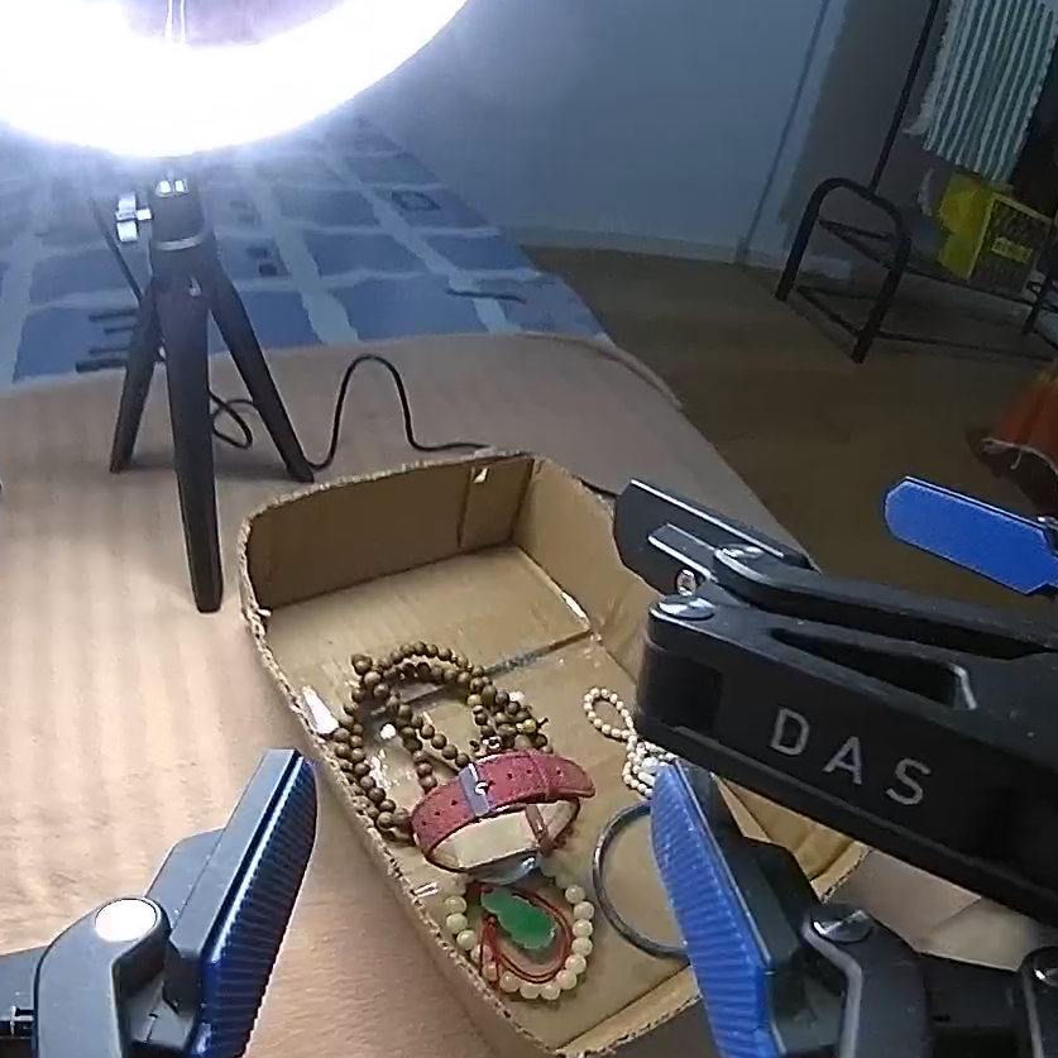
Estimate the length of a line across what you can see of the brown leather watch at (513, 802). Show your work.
Actual size ≈ 6.3 cm
Endpoints: (411, 815), (594, 792)
Size in pixels = √((594 - 411)² + (815 - 792)²) = 184 px
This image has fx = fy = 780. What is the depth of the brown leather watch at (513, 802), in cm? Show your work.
Distance = focal length × actual size / size in pixels = 780 × 6.3 / 184 = 26.7 cm
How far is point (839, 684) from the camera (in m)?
0.08
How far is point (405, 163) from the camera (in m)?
1.08
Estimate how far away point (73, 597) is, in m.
0.36
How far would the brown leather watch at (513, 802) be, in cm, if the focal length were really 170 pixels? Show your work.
Distance = focal length × actual size / size in pixels = 170 × 6.3 / 184 = 5.8 cm
